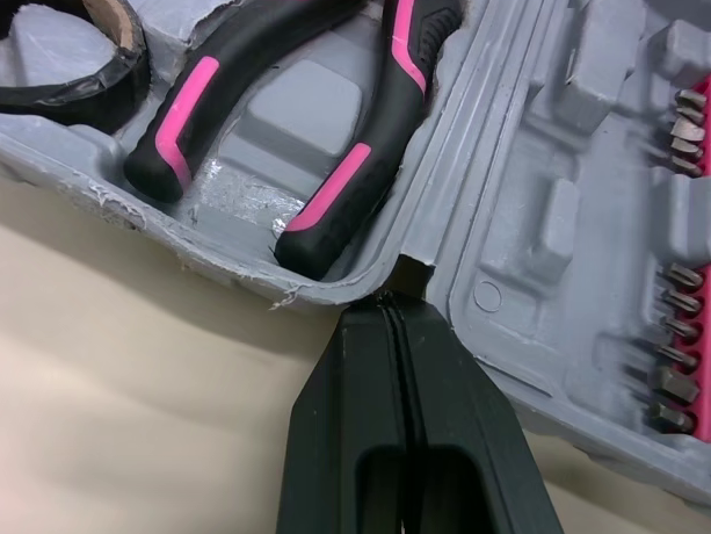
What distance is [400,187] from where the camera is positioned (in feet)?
0.317

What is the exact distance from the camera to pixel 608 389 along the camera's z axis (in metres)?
0.105

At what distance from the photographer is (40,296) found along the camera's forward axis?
9.7 cm

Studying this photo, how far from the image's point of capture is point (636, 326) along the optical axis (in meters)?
0.114

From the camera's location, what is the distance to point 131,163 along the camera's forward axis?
9.0 centimetres

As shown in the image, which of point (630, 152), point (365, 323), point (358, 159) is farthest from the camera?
point (630, 152)

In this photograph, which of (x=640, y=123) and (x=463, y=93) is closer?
(x=463, y=93)

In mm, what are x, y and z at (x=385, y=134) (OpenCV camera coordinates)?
(7, -30, 101)

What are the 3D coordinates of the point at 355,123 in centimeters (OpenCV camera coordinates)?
(0.0, -3.5, 11.3)

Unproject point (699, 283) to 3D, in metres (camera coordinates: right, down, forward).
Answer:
(0.088, 0.004, 0.115)

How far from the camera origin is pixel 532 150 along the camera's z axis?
131 millimetres

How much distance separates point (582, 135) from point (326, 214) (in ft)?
0.303

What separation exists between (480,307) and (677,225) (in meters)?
0.064

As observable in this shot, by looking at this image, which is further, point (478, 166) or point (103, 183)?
point (478, 166)

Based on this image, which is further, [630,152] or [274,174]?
[630,152]

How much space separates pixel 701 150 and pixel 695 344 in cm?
6.5

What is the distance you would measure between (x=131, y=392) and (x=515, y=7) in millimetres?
145

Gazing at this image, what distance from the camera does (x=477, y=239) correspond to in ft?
0.322

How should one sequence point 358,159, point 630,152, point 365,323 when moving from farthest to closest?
1. point 630,152
2. point 358,159
3. point 365,323

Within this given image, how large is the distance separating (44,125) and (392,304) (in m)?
0.071

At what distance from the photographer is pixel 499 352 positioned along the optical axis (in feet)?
0.300

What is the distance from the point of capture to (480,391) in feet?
0.212

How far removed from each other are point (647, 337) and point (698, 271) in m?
0.024
